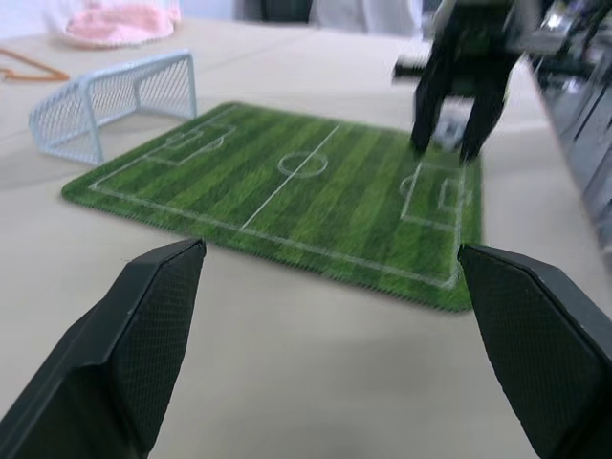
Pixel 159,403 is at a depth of 7.2cm.
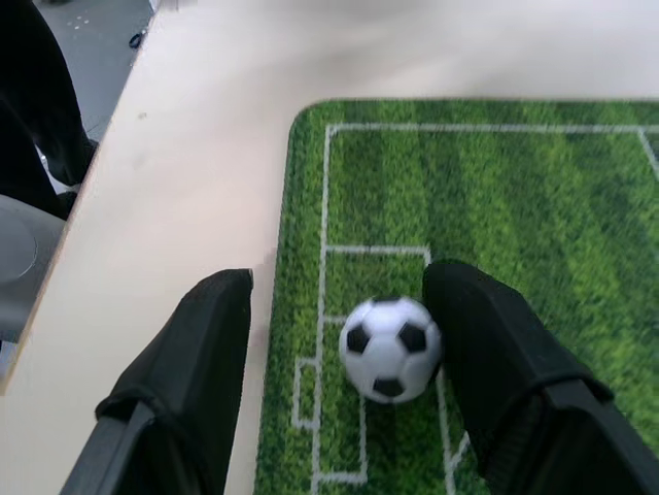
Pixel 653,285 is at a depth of 10.7cm.
